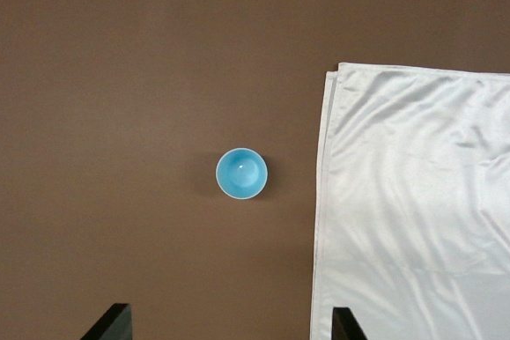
Query: How far to go forward till I'm level with the blue cup? Round it. Reply in plain English.
Result: About 43 centimetres along the axis.
